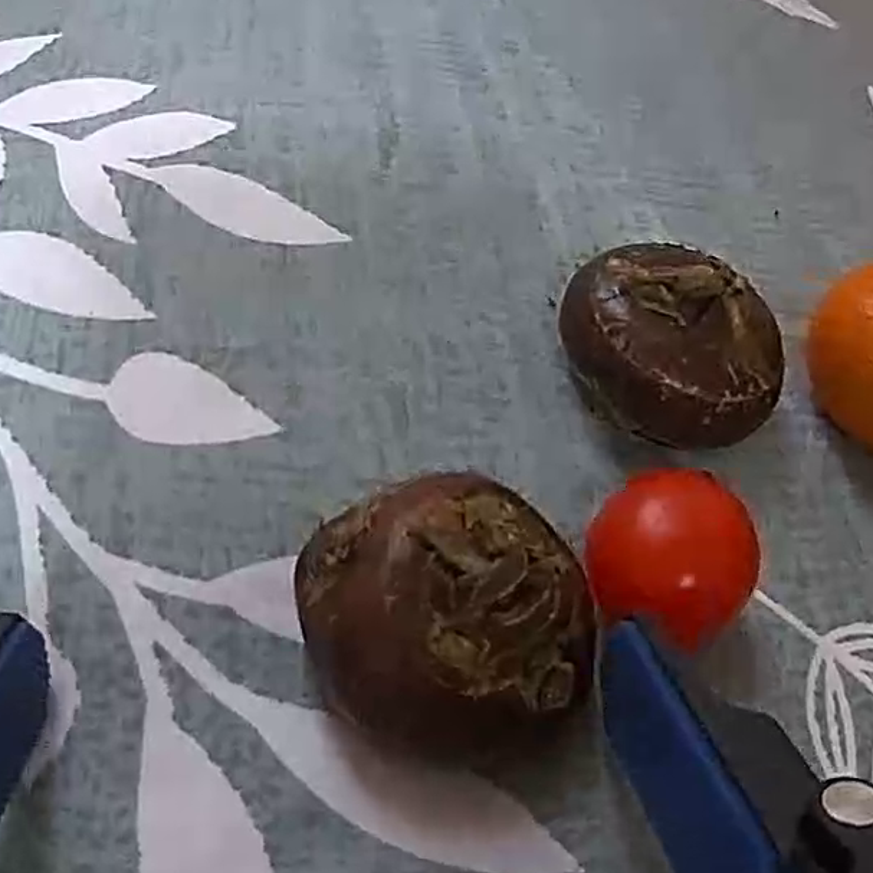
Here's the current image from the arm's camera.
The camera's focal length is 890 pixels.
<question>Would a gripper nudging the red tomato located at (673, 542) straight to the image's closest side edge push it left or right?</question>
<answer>right</answer>
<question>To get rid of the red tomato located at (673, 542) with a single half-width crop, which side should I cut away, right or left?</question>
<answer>right</answer>
